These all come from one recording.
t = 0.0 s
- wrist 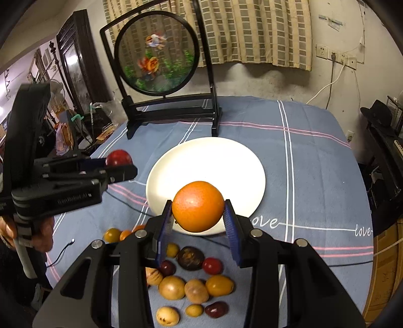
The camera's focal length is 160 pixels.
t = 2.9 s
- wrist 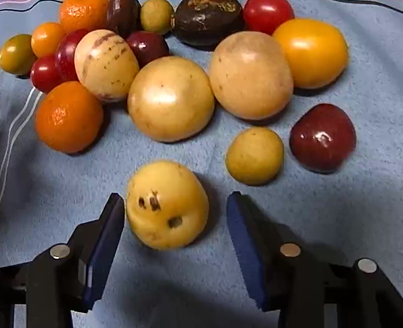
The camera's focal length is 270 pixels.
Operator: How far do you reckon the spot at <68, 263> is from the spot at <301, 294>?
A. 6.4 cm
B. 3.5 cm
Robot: A.
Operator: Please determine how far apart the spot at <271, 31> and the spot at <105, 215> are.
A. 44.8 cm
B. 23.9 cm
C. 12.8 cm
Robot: C.
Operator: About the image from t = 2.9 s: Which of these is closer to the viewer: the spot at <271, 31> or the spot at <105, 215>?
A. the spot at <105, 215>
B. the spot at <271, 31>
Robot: A.
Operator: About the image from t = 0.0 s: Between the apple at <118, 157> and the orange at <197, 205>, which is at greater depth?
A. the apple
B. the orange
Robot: A.
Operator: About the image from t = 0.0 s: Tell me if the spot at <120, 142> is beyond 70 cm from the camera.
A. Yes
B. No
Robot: B.
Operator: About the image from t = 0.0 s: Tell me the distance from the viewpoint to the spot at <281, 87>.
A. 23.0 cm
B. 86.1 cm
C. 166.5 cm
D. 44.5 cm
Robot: B.
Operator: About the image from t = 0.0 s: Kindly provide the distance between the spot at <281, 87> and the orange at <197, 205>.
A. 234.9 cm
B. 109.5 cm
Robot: B.
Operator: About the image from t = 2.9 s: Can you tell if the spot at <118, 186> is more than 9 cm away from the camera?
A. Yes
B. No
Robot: A.
